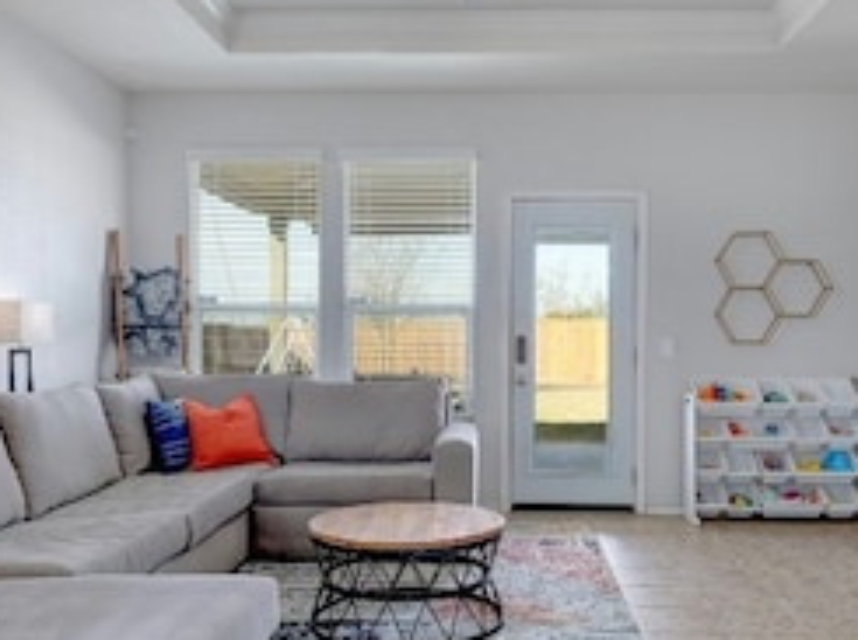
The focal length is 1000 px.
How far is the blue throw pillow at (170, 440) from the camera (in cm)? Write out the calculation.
Edges: (162, 399), (174, 472)
Physical span ≈ 38.2 cm
Span in pixels = √((174 − 162)² + (472 − 399)²) = 74 px
Distance from the camera = focal length × physical span ÷ span in pixels = 1000 × 38.2 ÷ 74 = 516.2 cm
